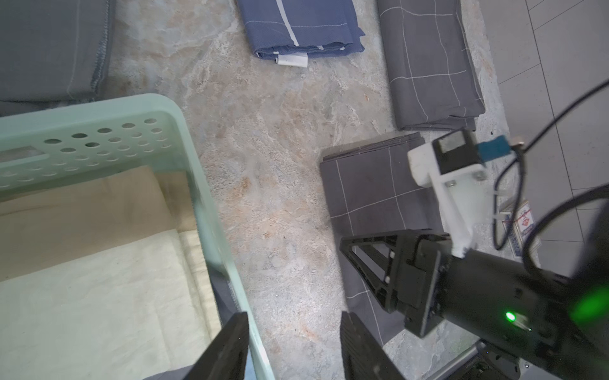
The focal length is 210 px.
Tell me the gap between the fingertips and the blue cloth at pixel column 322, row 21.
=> About 324 mm from the blue cloth at pixel column 322, row 21.
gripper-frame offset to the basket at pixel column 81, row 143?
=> It's 154 mm left, 50 mm up and 87 mm forward.
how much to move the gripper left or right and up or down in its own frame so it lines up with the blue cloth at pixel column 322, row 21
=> To center the blue cloth at pixel column 322, row 21 on the tool axis, the gripper moves 31 mm right and 152 mm up.
